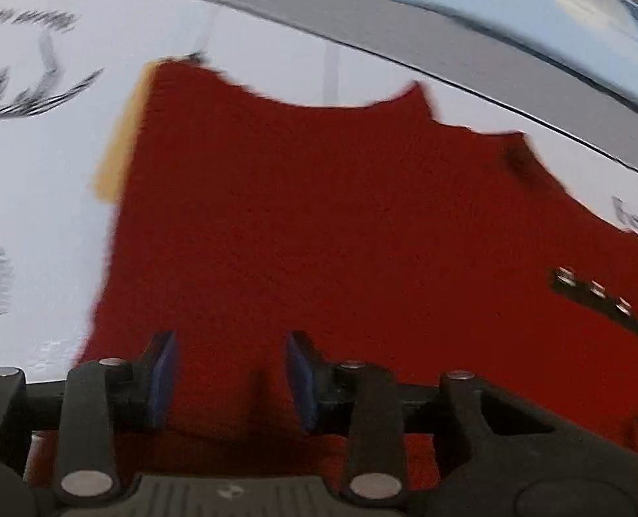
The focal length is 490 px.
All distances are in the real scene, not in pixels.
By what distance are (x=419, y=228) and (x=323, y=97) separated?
121 millimetres

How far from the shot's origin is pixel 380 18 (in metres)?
0.401

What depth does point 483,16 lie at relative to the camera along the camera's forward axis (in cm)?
45.0

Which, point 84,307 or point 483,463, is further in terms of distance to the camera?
point 84,307

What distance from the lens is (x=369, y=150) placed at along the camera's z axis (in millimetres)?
287

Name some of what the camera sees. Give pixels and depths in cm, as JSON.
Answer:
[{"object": "dark red knitted garment", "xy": [349, 216], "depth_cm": 26.1}]

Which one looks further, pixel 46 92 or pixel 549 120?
pixel 549 120

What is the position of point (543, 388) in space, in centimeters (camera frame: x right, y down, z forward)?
(13.6, 7.8, 26.6)

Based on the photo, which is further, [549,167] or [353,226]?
[549,167]

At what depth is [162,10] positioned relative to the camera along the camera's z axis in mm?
315

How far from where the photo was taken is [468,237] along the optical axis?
28.8 centimetres

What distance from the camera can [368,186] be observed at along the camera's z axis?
274mm

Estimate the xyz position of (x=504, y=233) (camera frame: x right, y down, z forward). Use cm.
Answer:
(12.1, -1.4, 30.2)

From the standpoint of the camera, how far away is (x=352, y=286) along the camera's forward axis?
243 millimetres

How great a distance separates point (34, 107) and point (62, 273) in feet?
0.365

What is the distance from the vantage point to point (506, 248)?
0.297 meters

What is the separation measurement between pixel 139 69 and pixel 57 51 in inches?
2.36

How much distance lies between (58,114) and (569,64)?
522mm
